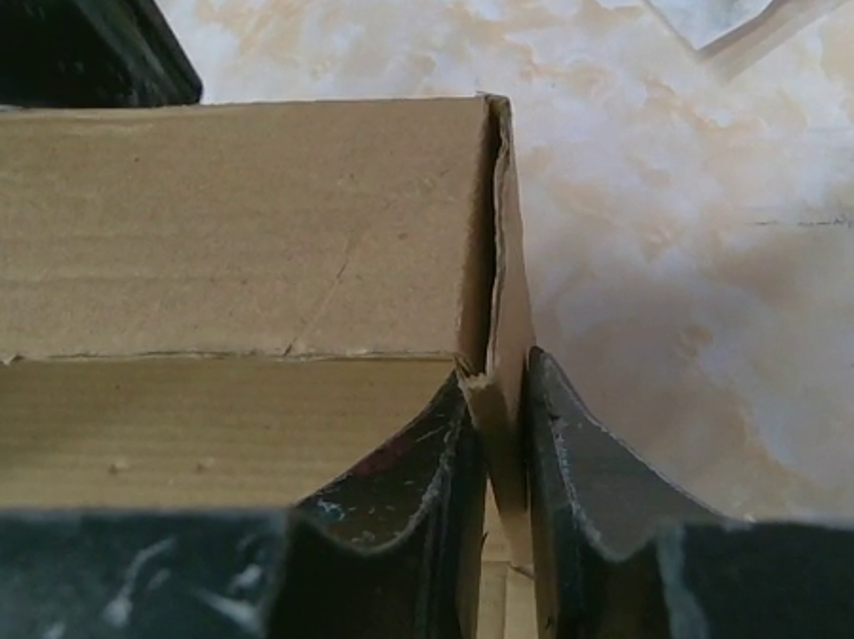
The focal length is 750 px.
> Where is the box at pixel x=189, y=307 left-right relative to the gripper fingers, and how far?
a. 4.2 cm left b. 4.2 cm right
a
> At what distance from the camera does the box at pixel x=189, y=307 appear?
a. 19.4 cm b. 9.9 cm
b
